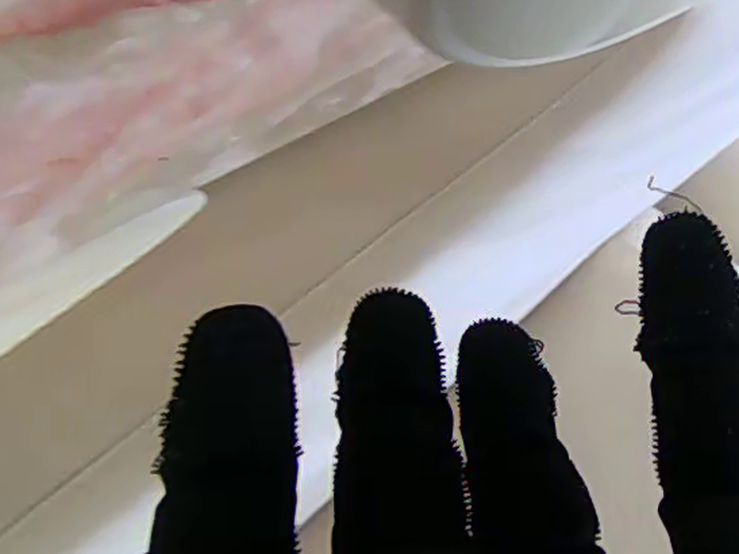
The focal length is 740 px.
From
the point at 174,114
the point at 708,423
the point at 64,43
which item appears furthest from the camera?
the point at 174,114

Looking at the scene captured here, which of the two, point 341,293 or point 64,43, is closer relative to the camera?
point 64,43

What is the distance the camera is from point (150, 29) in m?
0.27

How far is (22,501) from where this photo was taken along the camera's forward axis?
0.32 metres

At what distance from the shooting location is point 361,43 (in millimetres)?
357

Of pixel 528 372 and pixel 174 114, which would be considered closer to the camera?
pixel 528 372

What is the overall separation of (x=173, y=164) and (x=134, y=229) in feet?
0.14

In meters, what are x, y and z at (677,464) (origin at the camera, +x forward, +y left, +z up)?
(0.096, -0.043, -0.026)

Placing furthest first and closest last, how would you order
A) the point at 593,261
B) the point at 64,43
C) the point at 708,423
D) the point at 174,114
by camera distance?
the point at 593,261
the point at 174,114
the point at 64,43
the point at 708,423

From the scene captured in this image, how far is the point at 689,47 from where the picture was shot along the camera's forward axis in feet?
1.57

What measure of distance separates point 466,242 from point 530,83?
0.395 feet

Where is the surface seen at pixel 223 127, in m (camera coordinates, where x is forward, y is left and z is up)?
(0.355, 0.061, 0.066)

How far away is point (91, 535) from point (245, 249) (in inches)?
5.57

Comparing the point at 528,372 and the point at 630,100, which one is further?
the point at 630,100

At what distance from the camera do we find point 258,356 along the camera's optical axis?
0.11 m

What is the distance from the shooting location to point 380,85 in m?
0.41

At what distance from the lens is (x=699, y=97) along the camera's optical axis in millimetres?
460

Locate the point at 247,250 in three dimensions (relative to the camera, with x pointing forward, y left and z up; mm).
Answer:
(388, 55, 13)

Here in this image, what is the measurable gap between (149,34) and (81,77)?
0.086ft

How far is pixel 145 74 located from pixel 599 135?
258 mm

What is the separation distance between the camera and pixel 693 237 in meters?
0.11

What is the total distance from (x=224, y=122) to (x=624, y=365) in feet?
0.75

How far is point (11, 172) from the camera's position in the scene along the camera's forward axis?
0.30 meters
